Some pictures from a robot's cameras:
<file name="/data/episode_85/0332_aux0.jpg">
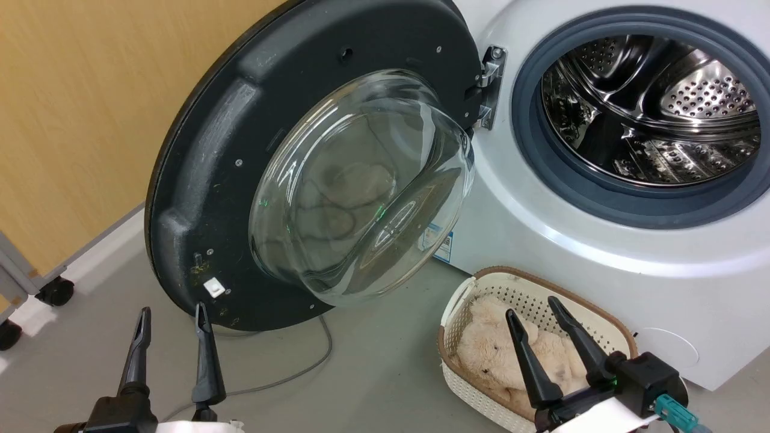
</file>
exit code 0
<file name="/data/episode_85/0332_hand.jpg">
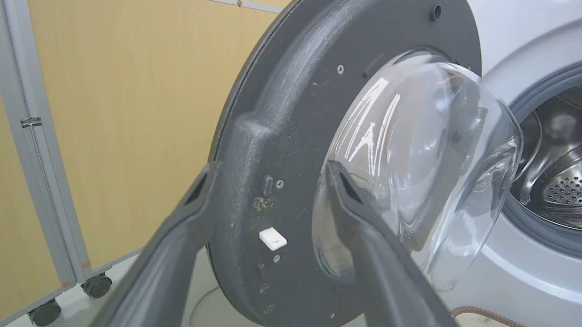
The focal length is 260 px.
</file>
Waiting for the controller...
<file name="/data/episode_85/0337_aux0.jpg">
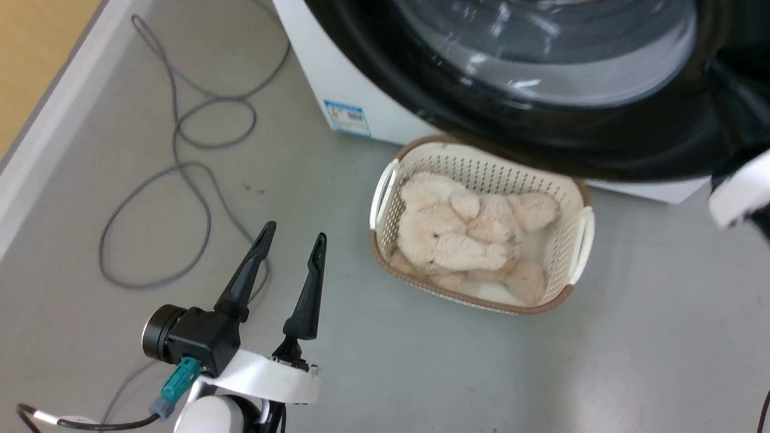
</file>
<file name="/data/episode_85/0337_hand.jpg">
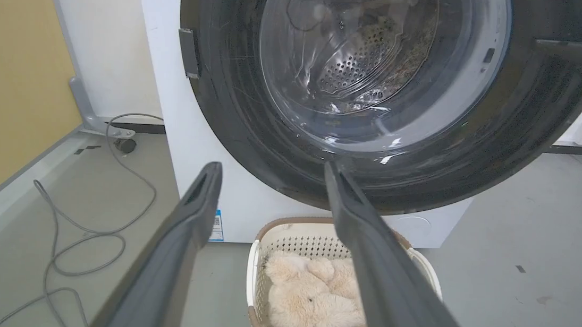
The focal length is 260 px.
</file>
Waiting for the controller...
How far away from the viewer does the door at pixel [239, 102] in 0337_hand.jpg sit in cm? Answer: 38.9
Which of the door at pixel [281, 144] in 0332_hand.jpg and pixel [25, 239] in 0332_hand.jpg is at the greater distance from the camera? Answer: pixel [25, 239] in 0332_hand.jpg
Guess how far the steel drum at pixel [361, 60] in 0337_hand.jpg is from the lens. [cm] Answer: 43.0
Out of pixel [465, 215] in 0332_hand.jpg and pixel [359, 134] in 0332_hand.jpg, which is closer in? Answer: pixel [359, 134] in 0332_hand.jpg
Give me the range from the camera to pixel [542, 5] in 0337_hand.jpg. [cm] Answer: 31.1
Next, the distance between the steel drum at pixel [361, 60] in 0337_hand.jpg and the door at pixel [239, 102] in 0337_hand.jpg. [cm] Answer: 21.4
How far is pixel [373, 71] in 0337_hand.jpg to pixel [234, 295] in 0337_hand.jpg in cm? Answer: 53.2
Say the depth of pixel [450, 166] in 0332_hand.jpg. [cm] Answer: 28.6
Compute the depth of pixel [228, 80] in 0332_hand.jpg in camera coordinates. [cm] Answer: 81.7
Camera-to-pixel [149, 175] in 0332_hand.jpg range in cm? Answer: 71.8
